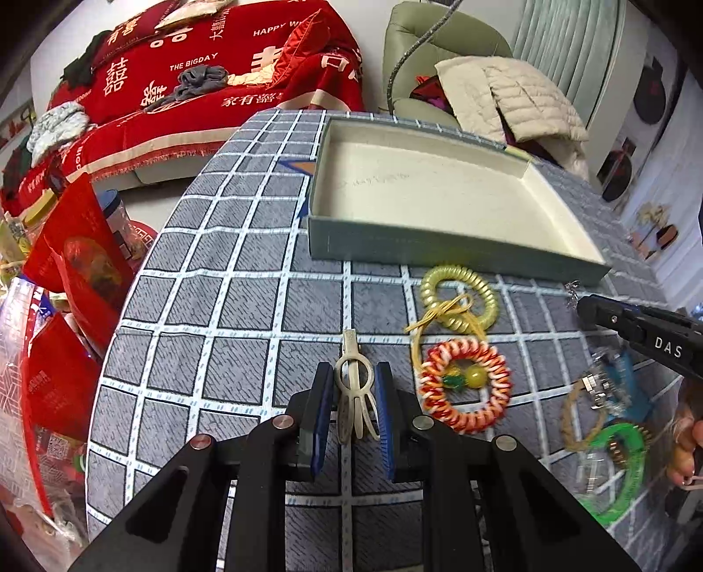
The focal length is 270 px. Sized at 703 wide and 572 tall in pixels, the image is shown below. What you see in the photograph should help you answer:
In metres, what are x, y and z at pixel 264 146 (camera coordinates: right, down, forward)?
(-0.108, -0.185, 0.274)

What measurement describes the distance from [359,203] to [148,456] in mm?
233

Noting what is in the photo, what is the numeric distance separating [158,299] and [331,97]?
0.857m

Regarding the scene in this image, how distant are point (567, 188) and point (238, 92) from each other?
111.2 centimetres

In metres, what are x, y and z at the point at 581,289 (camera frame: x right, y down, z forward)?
(0.225, -0.011, 0.201)

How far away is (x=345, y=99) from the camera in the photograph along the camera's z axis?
2.330ft

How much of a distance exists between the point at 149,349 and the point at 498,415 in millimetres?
202

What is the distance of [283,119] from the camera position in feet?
1.113

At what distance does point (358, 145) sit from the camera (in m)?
0.291

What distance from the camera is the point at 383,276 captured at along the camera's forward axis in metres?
0.177

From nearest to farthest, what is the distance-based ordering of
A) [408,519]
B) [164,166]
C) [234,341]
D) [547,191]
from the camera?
[408,519]
[234,341]
[547,191]
[164,166]

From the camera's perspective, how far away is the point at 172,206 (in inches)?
39.92

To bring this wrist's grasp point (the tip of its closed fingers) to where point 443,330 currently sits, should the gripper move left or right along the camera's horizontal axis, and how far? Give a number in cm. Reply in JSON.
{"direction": "right", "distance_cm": 5.4}

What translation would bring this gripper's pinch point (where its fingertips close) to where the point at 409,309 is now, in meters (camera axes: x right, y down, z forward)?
(0.034, -0.029, 0.034)

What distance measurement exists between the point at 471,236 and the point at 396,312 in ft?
0.227

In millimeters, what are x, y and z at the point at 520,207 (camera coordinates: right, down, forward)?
(194, -109, 262)

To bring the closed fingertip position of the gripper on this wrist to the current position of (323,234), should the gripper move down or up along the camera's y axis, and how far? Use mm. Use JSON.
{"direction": "up", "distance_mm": 75}

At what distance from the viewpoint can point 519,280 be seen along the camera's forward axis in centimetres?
19.2

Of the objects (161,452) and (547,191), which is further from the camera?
(547,191)

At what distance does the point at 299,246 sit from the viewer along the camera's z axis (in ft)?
0.604

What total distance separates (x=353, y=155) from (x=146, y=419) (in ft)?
0.992

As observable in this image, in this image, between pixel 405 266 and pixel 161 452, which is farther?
pixel 405 266

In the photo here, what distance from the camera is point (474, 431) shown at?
0.119 m

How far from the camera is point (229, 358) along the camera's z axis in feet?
0.436

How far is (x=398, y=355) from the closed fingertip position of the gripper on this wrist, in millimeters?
29

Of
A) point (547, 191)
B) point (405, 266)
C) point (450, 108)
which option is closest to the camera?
point (405, 266)
